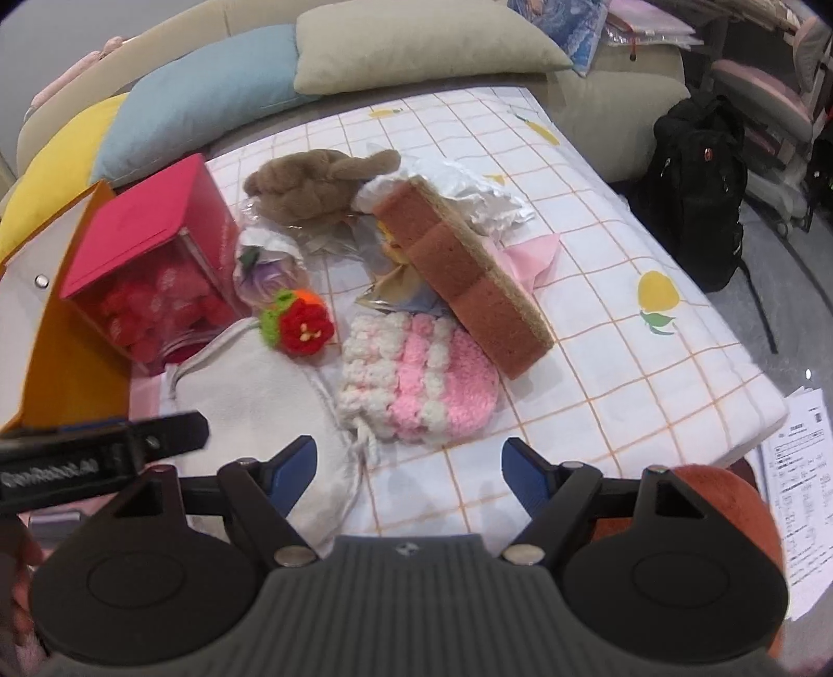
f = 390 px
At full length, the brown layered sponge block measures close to 11.4 centimeters.
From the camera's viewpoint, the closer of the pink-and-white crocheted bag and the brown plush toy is the pink-and-white crocheted bag.
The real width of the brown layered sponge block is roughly 3.2 centimeters.
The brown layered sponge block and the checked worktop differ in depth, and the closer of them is the brown layered sponge block.
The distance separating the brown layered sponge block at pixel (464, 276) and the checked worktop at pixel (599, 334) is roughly 12.9 centimeters.
